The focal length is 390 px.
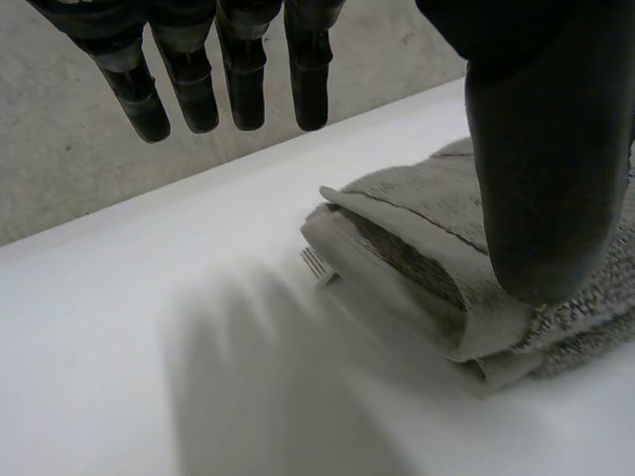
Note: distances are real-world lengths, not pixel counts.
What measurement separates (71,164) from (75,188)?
0.037m

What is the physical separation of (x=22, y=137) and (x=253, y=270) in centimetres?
45.3

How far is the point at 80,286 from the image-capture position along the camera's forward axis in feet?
1.163

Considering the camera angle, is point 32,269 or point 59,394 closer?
point 59,394

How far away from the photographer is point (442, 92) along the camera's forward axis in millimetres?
752

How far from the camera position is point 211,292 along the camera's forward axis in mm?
310

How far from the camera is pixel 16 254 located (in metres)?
0.496

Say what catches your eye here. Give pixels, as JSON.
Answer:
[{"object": "small white label", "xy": [316, 263]}]

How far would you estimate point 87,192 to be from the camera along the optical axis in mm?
593

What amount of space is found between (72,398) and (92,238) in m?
0.268

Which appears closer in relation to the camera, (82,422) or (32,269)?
(82,422)

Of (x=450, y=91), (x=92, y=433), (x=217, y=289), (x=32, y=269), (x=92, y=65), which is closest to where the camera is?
(x=92, y=433)

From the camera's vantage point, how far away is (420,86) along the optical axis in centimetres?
79.3

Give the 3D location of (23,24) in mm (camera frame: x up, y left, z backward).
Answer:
(285, 387, -508)

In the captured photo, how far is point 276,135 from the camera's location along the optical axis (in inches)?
27.35

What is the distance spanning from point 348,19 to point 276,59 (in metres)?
0.158

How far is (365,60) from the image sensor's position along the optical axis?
2.390ft

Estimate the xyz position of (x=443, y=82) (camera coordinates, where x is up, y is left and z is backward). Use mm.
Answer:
(334, -262, -814)
